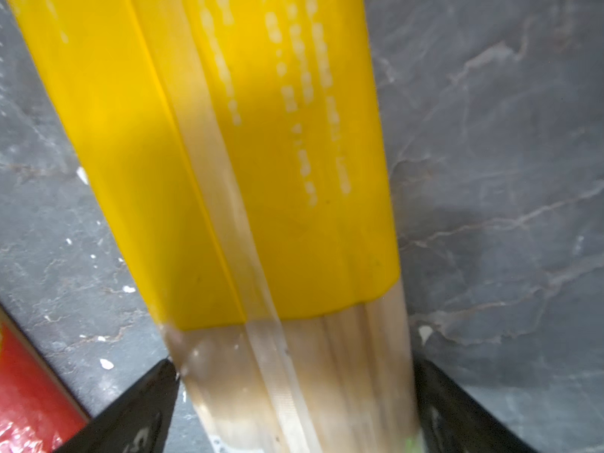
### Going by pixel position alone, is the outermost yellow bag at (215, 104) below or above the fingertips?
In the picture, the outermost yellow bag at (215, 104) is above the fingertips.

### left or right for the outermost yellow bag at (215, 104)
Left, as far as I can tell.

